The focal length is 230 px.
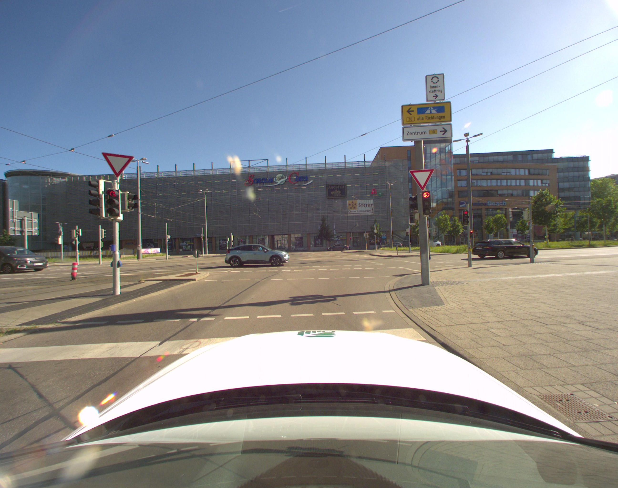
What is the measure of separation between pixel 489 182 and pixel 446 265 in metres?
70.1

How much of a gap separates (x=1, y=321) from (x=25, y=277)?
13.8 metres

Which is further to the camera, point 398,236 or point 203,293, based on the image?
point 398,236

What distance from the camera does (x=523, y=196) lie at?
67.6 meters

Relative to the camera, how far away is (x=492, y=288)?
6.66 metres

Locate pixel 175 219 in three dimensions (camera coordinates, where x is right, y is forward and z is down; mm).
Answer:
(-38840, 65109, -6577)

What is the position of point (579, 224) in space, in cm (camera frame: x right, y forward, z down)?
(7269, 6314, -480)

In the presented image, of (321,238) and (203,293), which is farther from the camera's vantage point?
(321,238)

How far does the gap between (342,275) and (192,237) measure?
211ft

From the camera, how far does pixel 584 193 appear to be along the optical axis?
72.8m

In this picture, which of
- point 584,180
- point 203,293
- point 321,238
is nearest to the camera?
point 203,293

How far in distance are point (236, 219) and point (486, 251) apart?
58.2 metres

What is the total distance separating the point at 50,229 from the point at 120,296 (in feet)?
306

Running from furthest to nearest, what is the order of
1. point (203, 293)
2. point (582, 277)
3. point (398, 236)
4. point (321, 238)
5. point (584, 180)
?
point (584, 180)
point (398, 236)
point (321, 238)
point (582, 277)
point (203, 293)

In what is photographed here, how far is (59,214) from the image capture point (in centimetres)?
6894

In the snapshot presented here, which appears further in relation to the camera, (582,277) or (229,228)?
(229,228)

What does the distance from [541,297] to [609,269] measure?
723 centimetres

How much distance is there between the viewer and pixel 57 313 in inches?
204

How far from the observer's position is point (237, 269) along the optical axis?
539 inches

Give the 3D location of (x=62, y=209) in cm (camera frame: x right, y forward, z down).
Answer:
(-7509, 6934, -981)

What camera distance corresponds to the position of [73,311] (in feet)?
17.6

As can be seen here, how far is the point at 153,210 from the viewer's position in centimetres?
7916

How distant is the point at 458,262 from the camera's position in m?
15.6
